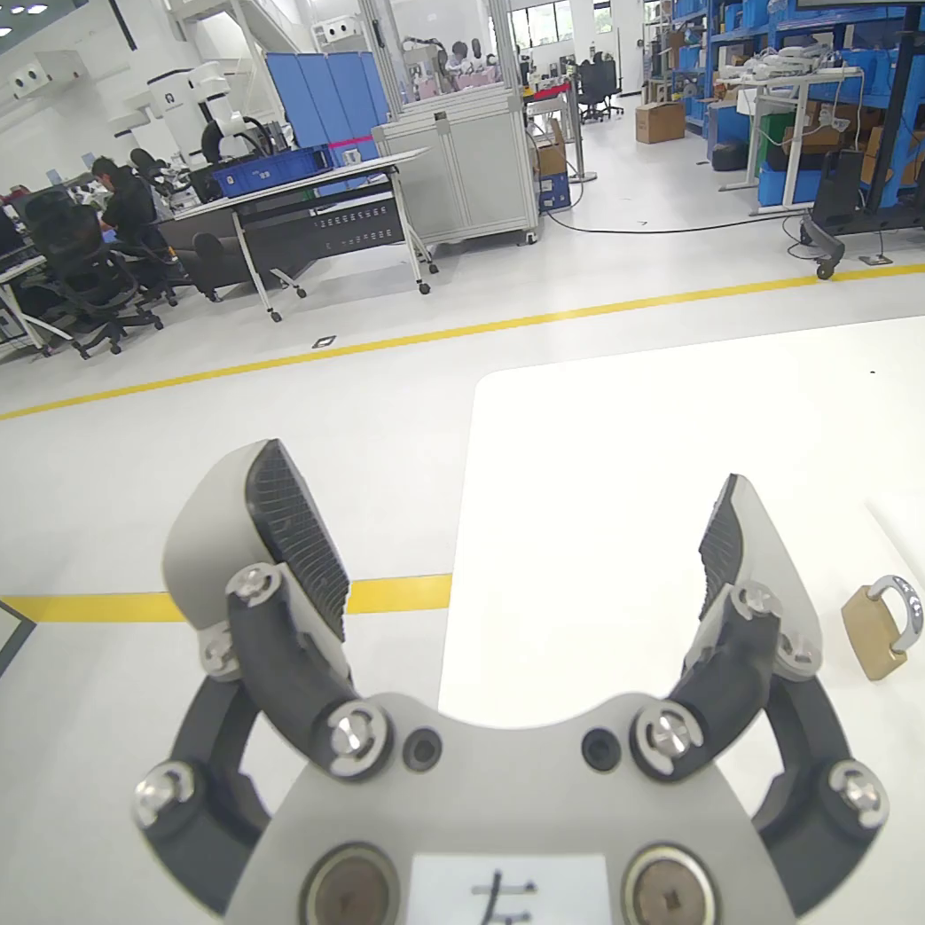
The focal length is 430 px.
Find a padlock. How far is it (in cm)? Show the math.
Pixel: (879, 633)
Edges: (868, 585), (904, 662)
Apparent span = sqrt((904 - 868)**2 + (662 - 585)**2) = 85 px
Real span ~ 4.2 cm
Depth = focal length * real span / apparent span = 430 * 4.2 / 85 = 21.2 cm
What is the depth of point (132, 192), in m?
3.08
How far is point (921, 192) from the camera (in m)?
1.99
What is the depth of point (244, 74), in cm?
426.8
